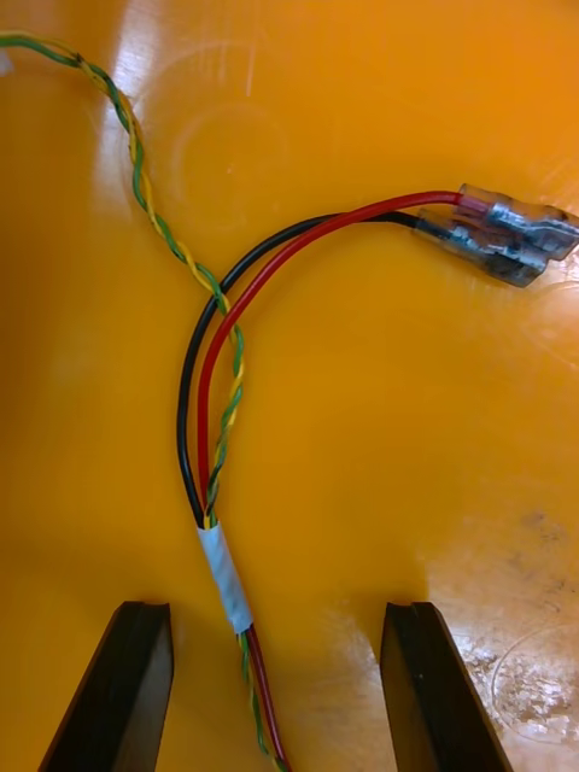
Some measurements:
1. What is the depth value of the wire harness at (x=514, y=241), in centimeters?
I'd estimate 7.9 centimeters.
